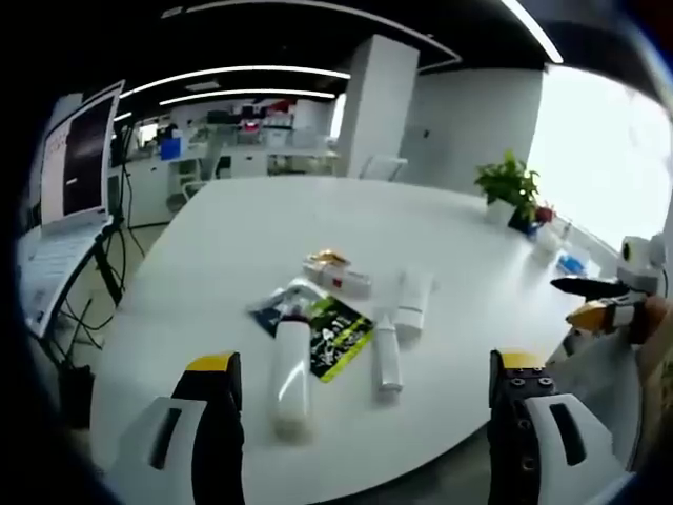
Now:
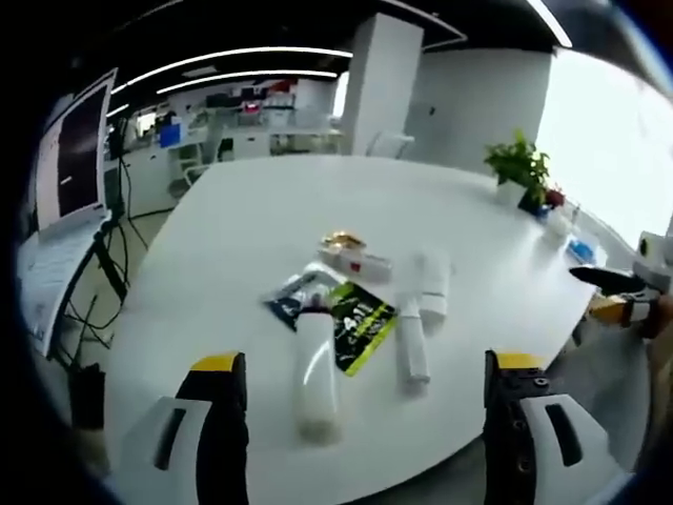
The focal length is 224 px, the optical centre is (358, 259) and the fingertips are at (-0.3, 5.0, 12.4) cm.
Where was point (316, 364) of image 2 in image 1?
[291, 370]
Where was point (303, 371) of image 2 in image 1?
[278, 376]
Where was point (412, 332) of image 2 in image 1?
[387, 344]
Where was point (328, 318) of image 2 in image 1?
[305, 328]
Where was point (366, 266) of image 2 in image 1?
[347, 282]
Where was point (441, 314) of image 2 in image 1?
[417, 328]
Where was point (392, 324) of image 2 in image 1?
[369, 336]
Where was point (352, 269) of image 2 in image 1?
[334, 285]
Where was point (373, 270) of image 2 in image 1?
[354, 286]
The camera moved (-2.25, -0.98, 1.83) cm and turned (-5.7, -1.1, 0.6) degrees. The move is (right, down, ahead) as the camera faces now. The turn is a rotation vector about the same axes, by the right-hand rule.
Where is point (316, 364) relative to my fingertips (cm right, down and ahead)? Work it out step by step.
Match in image 1: (291, 370)
Lens distortion: too large to triangulate
Depth ≈ 19.0 cm
Right of the camera ≈ -3.9 cm
Down from the camera ≈ 9.8 cm
From the fingertips = (right, down, depth) - fingertips = (-3.9, 9.8, 19.0) - (-0.3, 5.0, 12.4) = (-3.6, 4.8, 6.6) cm
Would the fingertips close on that exact spot? no
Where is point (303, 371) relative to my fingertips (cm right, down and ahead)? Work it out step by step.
Match in image 1: (278, 376)
Lens distortion: too large to triangulate
Depth ≈ 18.4 cm
Right of the camera ≈ -5.1 cm
Down from the camera ≈ 10.4 cm
From the fingertips = (right, down, depth) - fingertips = (-5.1, 10.4, 18.4) - (-0.3, 5.0, 12.4) = (-4.8, 5.4, 6.0) cm
Would the fingertips close on that exact spot? no
